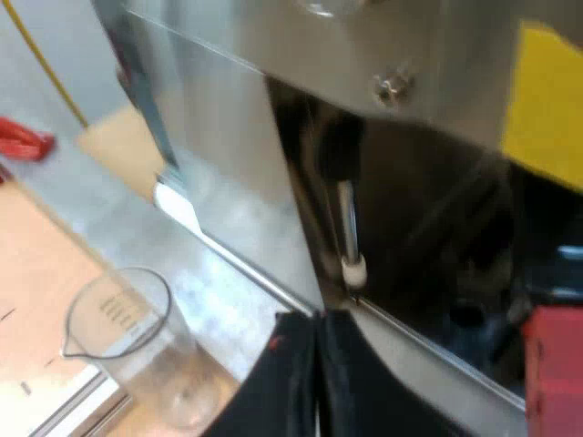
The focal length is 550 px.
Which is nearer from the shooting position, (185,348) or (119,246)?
(185,348)

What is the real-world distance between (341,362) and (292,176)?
0.15m

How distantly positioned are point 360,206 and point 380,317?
0.07 meters

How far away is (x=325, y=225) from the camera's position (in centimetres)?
26.7

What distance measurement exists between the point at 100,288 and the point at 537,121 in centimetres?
22.7

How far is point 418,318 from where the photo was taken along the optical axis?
30.4cm

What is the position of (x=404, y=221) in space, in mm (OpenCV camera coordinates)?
(62, -6, 324)

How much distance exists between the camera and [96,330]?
281 millimetres

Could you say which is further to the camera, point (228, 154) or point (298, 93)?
point (228, 154)

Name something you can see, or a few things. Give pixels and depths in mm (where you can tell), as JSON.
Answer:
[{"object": "clear measuring glass", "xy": [137, 346]}, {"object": "steam wand", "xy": [349, 228], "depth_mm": 266}, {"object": "wooden table", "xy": [36, 264], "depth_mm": 441}, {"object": "red block", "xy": [553, 364], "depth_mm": 143}]

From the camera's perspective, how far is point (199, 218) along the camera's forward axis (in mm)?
369

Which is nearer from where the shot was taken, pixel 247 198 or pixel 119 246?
pixel 247 198

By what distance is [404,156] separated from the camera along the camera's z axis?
0.926 ft

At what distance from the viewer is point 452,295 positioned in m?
0.31

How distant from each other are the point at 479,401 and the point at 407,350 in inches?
1.69

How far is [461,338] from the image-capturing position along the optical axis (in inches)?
11.55

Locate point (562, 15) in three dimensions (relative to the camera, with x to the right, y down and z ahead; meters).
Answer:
(0.054, -0.045, 0.114)

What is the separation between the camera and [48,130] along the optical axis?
18.47 inches
